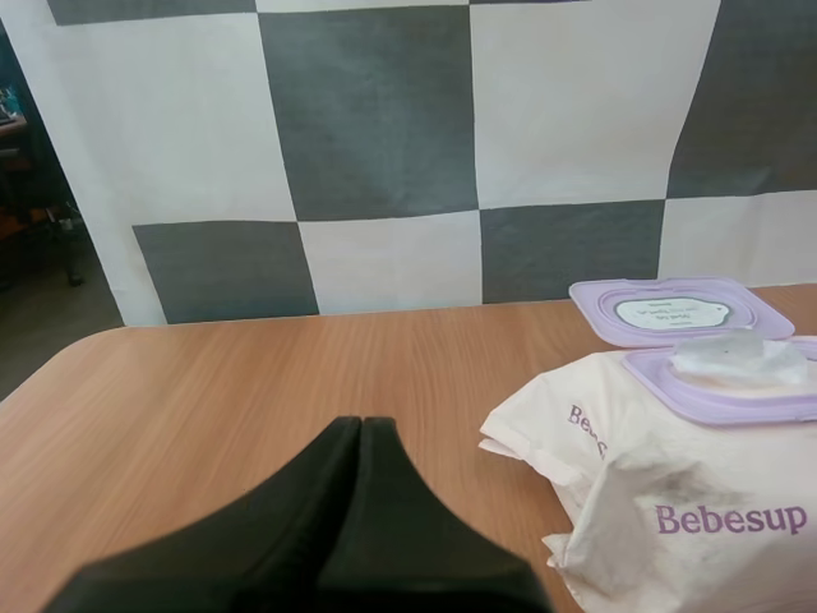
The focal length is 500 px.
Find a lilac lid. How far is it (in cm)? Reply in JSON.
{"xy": [633, 313], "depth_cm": 26.8}
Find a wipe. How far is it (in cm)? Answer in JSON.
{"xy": [693, 516], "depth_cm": 17.8}
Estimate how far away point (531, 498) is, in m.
0.253
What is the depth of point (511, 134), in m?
0.383
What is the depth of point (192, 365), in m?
0.387
